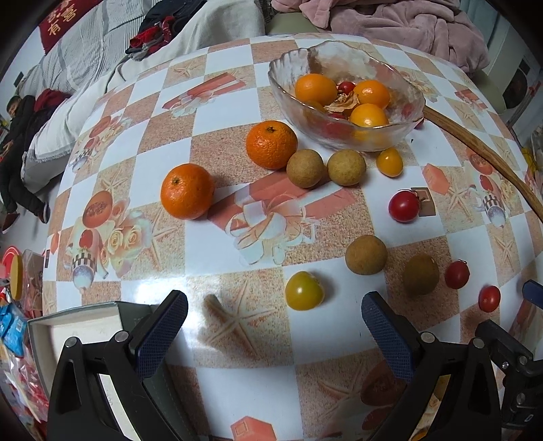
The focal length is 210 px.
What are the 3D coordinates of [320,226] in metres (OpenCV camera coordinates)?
(0.031, -0.004, 0.136)

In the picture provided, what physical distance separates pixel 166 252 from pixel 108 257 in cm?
6.8

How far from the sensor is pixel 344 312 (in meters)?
0.12

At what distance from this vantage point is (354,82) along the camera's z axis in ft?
0.54

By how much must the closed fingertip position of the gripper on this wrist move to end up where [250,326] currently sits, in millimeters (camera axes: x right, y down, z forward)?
(-14, 24, -11)

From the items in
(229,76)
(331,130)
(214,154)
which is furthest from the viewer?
(229,76)

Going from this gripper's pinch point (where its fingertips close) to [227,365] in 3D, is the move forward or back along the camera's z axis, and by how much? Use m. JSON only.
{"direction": "back", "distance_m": 0.018}

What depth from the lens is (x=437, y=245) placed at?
0.12 m

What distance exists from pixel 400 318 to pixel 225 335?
0.331 ft

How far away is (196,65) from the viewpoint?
21.6 centimetres

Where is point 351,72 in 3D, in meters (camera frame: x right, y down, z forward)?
(0.081, -0.165, 0.159)

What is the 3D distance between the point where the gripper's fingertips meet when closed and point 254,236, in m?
0.04

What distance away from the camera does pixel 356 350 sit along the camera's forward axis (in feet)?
0.35

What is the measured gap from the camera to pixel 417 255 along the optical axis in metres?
0.11

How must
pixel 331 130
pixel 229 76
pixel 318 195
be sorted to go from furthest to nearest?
pixel 229 76, pixel 318 195, pixel 331 130

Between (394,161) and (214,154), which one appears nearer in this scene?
(394,161)

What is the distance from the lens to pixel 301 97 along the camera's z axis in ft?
0.49

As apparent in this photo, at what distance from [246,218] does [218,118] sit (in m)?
0.11

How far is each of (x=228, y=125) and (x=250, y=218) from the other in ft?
0.32

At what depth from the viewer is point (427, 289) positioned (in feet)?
0.33

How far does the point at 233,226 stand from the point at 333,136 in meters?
0.09

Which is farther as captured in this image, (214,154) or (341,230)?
(214,154)

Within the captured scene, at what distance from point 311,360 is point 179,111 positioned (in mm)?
262

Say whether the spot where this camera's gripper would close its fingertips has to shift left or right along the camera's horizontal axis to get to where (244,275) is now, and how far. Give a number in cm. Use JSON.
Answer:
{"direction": "left", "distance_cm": 1.8}

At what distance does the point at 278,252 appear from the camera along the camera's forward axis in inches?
5.23

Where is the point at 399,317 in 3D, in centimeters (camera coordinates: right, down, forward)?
(5.7, 3.9, 7.6)

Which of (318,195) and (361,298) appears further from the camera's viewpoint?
(318,195)
